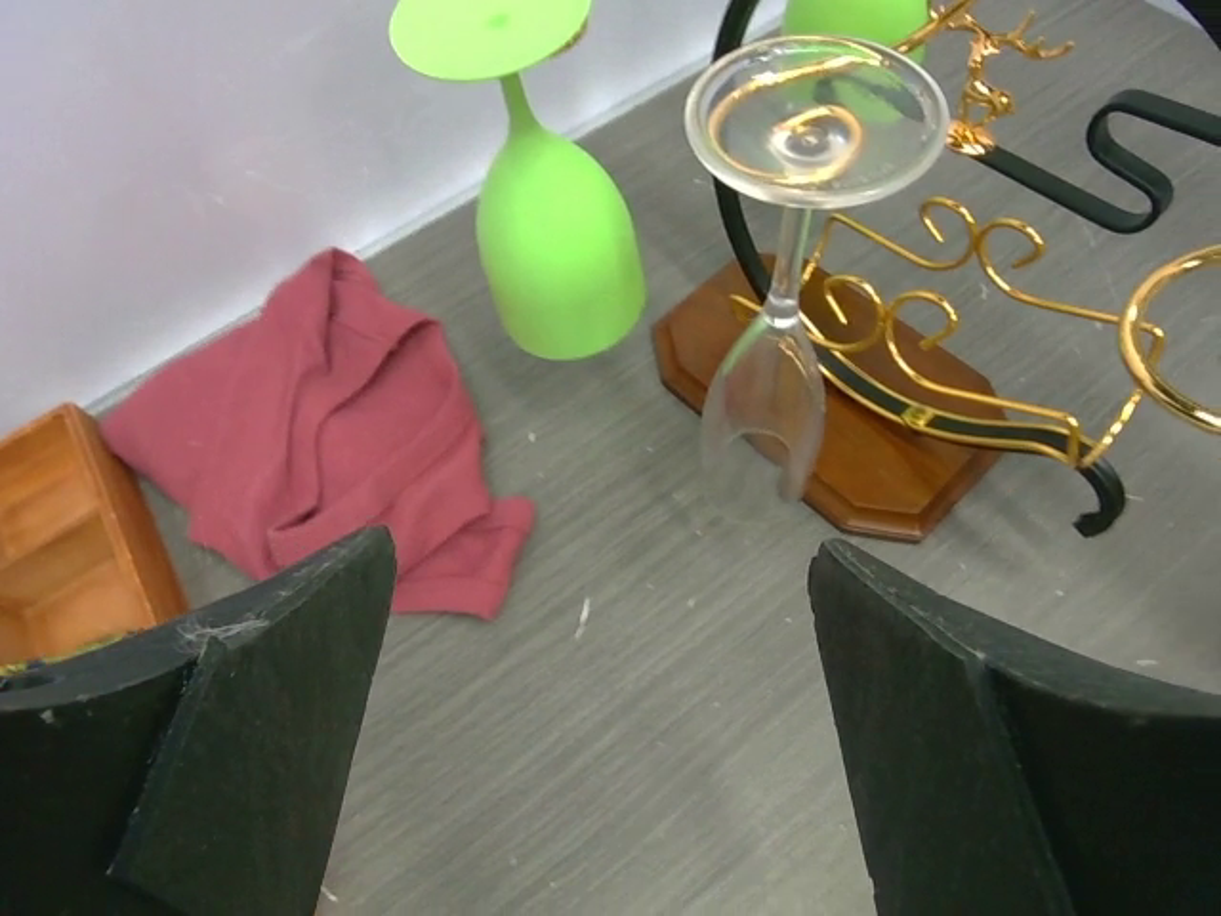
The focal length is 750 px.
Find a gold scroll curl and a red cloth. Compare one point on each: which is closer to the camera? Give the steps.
Gold scroll curl: at (1082, 449), depth ≈ 34.4 cm
Red cloth: at (325, 420), depth ≈ 46.6 cm
Compare the depths: 34.4 < 46.6
Closer: gold scroll curl
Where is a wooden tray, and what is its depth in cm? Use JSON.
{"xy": [86, 571], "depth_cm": 45.0}
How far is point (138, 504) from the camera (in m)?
0.465
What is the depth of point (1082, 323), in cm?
48.0
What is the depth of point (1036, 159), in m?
0.548
